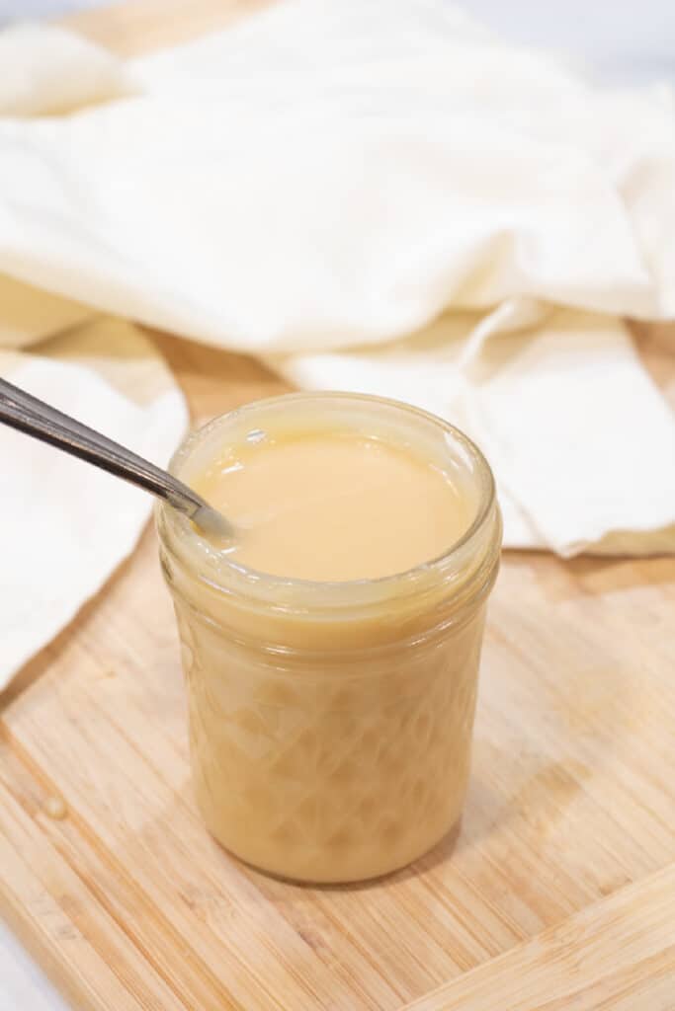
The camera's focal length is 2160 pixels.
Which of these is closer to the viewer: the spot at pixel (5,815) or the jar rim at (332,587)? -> jar rim at (332,587)
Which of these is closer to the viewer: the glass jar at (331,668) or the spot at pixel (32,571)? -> glass jar at (331,668)
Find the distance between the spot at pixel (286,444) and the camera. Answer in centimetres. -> 48.9
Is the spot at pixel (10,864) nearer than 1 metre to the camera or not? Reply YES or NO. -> YES.
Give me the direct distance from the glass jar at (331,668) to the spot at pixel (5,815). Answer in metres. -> 0.104
